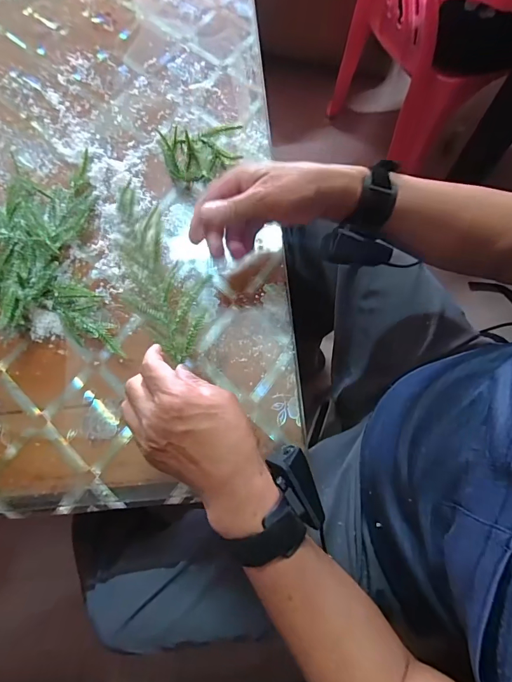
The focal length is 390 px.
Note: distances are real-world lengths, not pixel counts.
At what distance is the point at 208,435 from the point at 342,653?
7.08 inches

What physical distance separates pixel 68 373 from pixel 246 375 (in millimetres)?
200

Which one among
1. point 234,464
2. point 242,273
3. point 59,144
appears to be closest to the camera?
point 234,464

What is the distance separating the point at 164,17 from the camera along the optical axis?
589mm

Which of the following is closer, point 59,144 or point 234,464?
point 234,464

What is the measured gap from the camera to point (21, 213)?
0.48 metres

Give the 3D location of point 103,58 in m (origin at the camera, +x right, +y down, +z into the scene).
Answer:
(-0.224, -0.415, 0.566)

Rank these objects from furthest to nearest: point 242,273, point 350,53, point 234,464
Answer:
1. point 350,53
2. point 242,273
3. point 234,464

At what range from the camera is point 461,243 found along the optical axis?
15.21 inches

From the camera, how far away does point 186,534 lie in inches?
20.70

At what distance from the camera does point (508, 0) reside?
633 mm

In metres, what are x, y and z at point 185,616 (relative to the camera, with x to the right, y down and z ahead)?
(-0.082, 0.323, 0.451)

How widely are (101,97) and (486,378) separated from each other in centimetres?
60.1

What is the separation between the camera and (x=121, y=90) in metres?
0.55

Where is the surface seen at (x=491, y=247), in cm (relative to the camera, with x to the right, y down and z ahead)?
(23.2, -9.2, 38.0)

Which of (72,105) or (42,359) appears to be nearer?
(42,359)

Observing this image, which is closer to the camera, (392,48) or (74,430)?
(74,430)

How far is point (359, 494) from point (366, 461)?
0.138 ft

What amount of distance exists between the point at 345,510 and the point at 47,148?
61.1cm

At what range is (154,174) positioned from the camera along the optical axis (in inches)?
19.84

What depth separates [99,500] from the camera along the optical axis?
392mm

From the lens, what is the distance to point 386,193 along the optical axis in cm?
36.6

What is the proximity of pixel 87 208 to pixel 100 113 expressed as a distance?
0.15m
